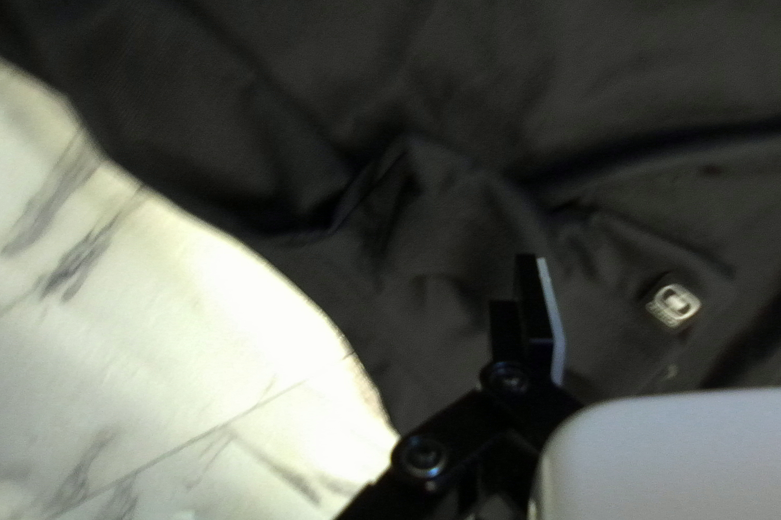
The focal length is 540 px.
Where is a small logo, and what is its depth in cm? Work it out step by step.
Pixel: (674, 303)
Edges: (654, 291), (690, 317)
Size in the image = sqrt((690 - 654)^2 + (317 - 291)^2) = 44 px
Physical size: about 2.0 cm
Distance = focal length * physical size / size in the image = 540 * 2.0 / 44 = 24.5 cm
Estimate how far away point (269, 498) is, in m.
0.296
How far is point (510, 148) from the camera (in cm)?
20.8
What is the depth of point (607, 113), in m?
0.205
